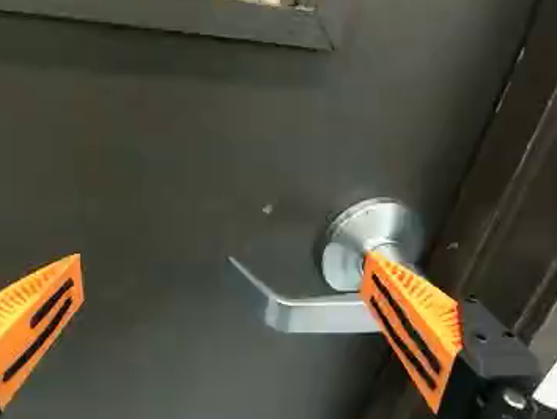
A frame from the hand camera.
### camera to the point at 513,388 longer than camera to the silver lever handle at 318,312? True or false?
False.

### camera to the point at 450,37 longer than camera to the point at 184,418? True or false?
False.

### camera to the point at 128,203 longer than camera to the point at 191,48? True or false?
True.

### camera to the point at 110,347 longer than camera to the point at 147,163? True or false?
True.

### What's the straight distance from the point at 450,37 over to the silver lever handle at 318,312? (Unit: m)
0.195

